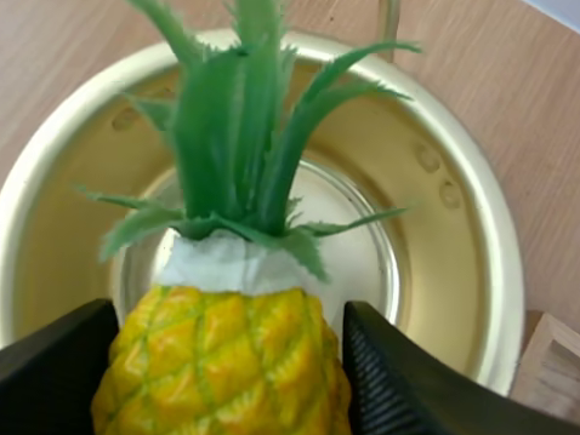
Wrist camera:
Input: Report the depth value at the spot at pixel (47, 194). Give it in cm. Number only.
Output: 14.9
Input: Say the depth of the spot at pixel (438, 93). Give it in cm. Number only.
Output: 23.5
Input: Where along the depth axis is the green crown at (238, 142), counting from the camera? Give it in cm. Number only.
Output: 9.9
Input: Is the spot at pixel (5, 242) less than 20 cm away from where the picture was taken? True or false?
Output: True.
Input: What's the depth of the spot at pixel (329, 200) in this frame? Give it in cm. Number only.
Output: 21.7
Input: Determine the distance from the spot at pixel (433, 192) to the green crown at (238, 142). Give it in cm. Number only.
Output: 9.1
